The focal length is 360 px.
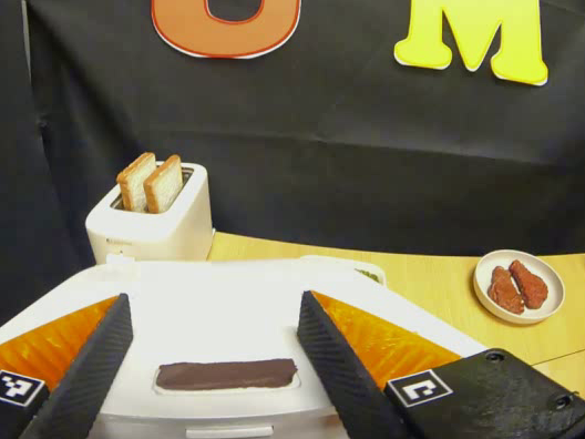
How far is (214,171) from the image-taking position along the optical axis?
0.67m

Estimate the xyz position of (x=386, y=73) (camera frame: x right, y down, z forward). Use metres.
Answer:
(0.183, -0.291, 0.584)

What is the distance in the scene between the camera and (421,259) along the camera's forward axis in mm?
633

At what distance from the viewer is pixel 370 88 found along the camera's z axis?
598mm

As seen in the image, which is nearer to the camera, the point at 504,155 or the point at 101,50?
the point at 101,50

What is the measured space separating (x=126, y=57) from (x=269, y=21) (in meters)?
0.28

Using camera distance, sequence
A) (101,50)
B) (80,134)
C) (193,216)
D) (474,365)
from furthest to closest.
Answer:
(80,134) > (101,50) > (193,216) > (474,365)

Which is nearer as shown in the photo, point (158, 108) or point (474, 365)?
point (474, 365)

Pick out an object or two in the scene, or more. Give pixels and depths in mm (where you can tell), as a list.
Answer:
- dark strip [226, 374]
- lid [219, 316]
- toaster [150, 224]: 385 mm

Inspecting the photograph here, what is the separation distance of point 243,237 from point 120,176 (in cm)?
29.3

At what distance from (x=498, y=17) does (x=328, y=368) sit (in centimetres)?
75.0

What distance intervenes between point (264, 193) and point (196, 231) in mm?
239

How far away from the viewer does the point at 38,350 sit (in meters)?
0.09

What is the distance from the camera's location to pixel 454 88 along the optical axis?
0.59m

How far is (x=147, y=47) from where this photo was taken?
1.739 ft

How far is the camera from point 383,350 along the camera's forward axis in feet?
0.38

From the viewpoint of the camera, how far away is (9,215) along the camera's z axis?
0.57 m

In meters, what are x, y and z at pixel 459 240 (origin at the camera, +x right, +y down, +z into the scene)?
(0.389, 0.070, 0.763)
